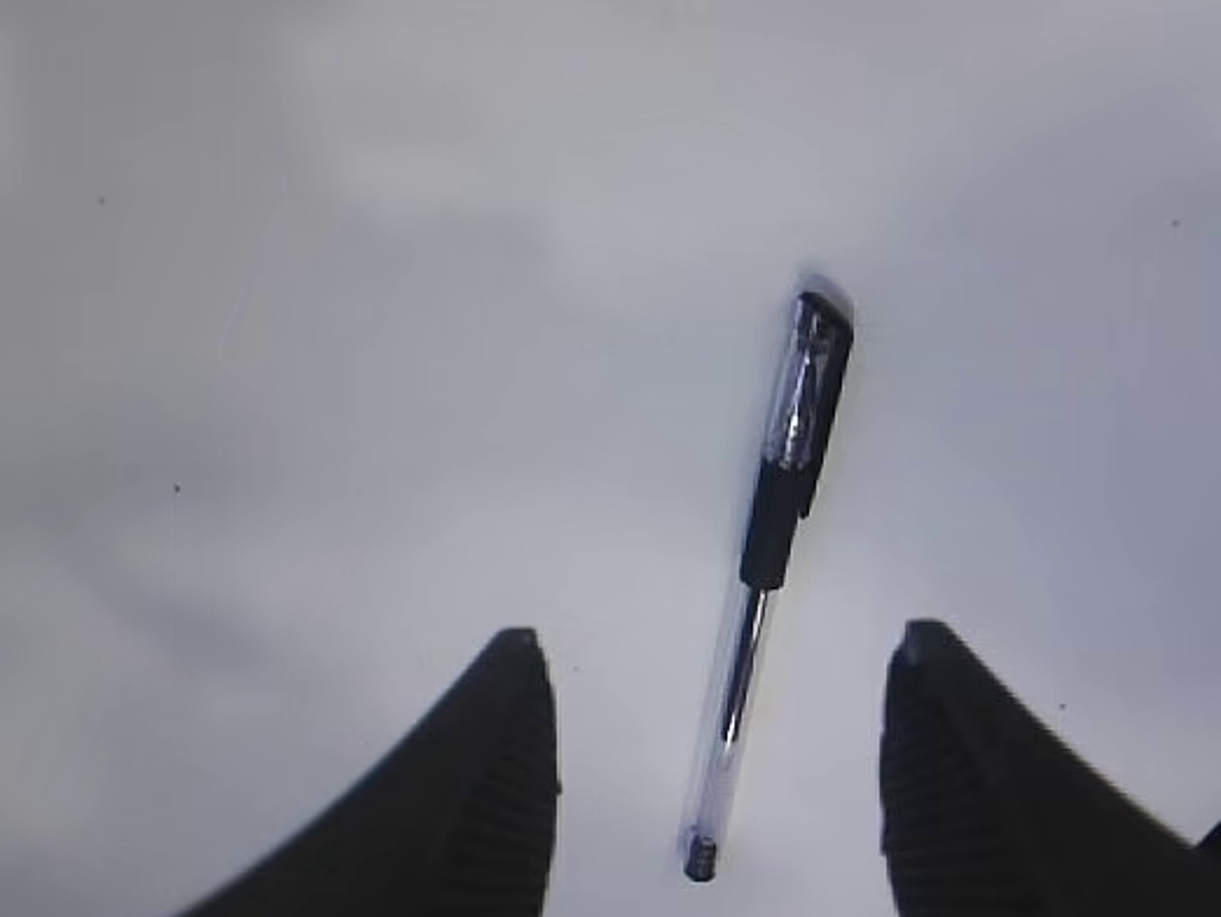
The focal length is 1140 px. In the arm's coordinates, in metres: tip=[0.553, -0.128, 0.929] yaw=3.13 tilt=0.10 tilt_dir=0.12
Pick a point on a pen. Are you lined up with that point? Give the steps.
Pen: at (812, 368)
Going straight down, the gripper lands at: (759, 268)
Gap right in the image ≈ 0.012 m
Gap up in the image ≈ -0.019 m
Image right, in the arm's axes = (cos(yaw), sin(yaw)) = (cos(3.13), sin(3.13)) = (-1.000, 0.012)
Image up, in the arm's axes = (-sin(yaw), cos(yaw)) = (-0.012, -1.000)
Move = gap right · image right + gap up · image up = 0.012 · (-1.000, 0.012) + (-0.019) · (-0.012, -1.000) = (-0.012, 0.019) m
New position = tip + move = (0.553, -0.128) + (-0.012, 0.019) = (0.541, -0.109) m
Length of the move = √((-0.012)² + 0.019²) = 0.022 m
Lined up (within 0.02 m)? 0.022 ≥ 0.02, so no
